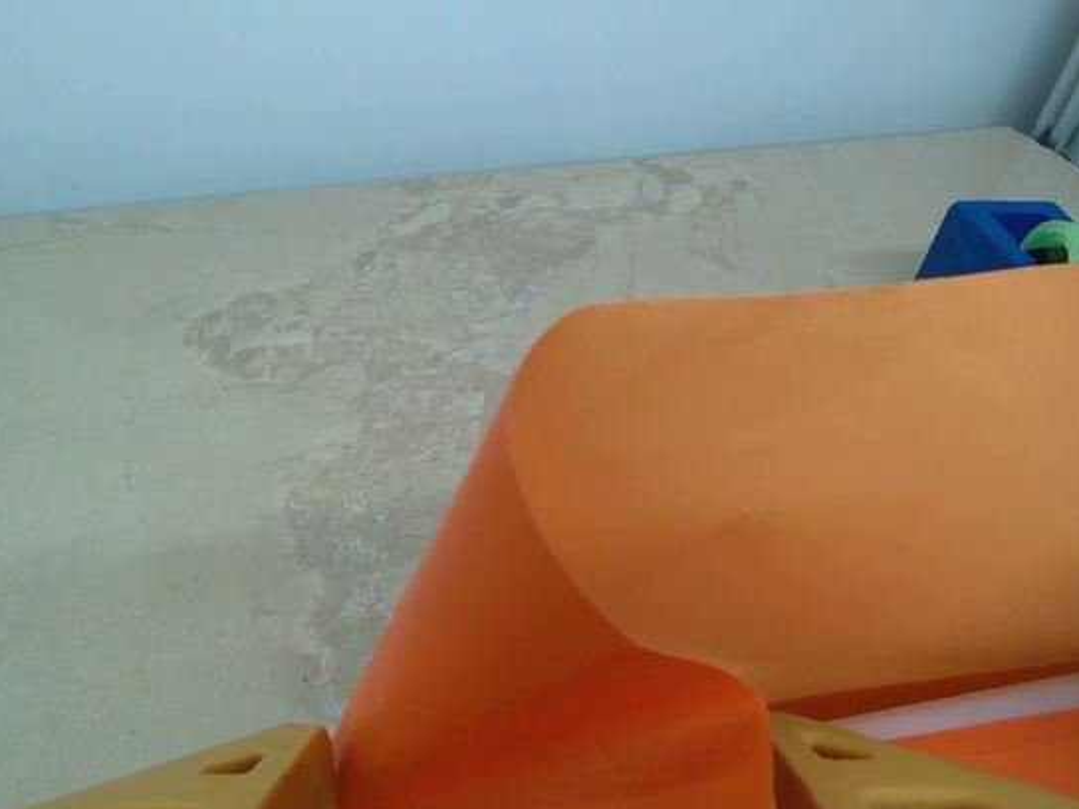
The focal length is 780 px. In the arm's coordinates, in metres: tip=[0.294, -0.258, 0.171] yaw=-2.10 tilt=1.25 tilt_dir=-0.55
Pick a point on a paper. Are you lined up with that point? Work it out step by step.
Paper: pixel (790, 494)
Going straight down, the gripper lands at: (530, 752)
Gap right in the picture ≈ 0.023 m
Gap up in the picture ≈ 0.011 m
Picture right, in the arm's axes = (cos(yaw), sin(yaw)) = (cos(-2.10), sin(-2.10)) = (-0.505, -0.863)
Picture up, in the arm's axes = (-sin(yaw), cos(yaw)) = (0.863, -0.505)
Move = gap right · picture right + gap up · picture up = 0.023 · (-0.505, -0.863) + 0.011 · (0.863, -0.505) = (-0.002, -0.025) m
Goal = tip + move = (0.294, -0.258) + (-0.002, -0.025) = (0.292, -0.283) m
Distance to move = √((-0.002)² + (-0.025)²) = 0.025 m
Lined up (within 0.02 m)? 0.025 ≥ 0.02, so no
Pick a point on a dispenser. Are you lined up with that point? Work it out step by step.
Dispenser: pixel (1000, 234)
Going straight down, the gripper lands at: (530, 752)
Gap right in the picture ≈ 0.235 m
Gap up in the picture ≈ 0.308 m
Picture right, in the arm's axes = (cos(yaw), sin(yaw)) = (cos(-2.10), sin(-2.10)) = (-0.505, -0.863)
Picture up, in the arm's axes = (-sin(yaw), cos(yaw)) = (0.863, -0.505)
Move = gap right · picture right + gap up · picture up = 0.235 · (-0.505, -0.863) + 0.308 · (0.863, -0.505) = (0.147, -0.358) m
Goal = tip + move = (0.294, -0.258) + (0.147, -0.358) = (0.441, -0.616) m
Distance to move = √(0.147² + (-0.358)²) = 0.387 m
Lined up (within 0.02 m)? 0.387 ≥ 0.02, so no
